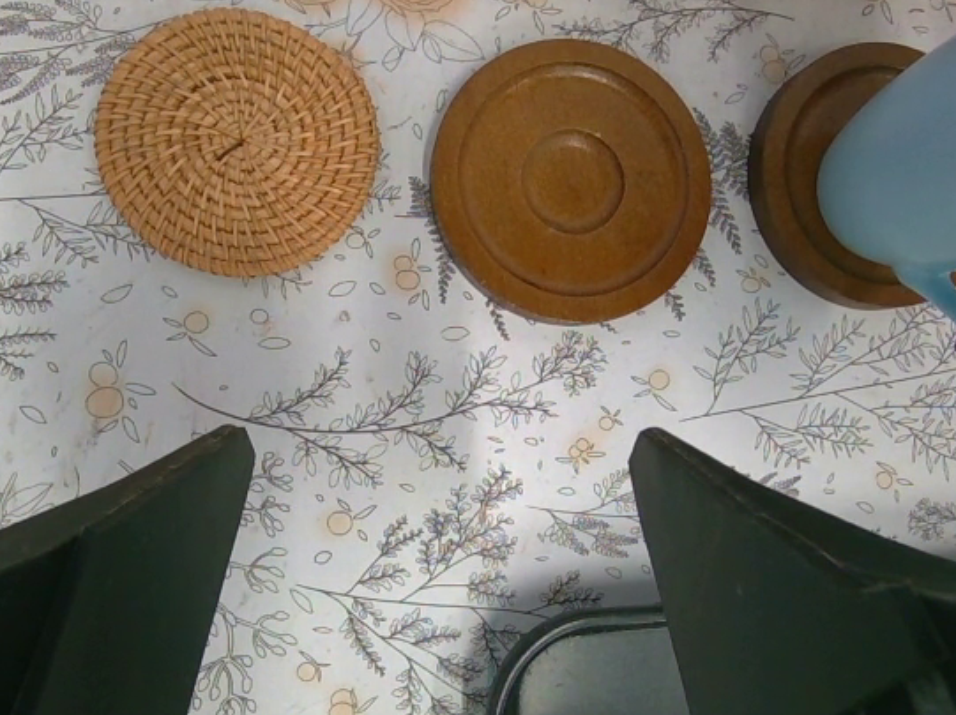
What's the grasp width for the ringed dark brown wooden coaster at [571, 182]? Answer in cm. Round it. 11
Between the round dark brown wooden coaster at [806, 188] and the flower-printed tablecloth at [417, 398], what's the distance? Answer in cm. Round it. 18
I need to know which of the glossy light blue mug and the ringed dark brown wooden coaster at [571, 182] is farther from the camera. ringed dark brown wooden coaster
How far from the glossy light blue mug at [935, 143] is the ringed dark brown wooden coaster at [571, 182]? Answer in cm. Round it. 12
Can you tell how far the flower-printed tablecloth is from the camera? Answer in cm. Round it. 26
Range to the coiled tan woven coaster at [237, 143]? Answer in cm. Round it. 24
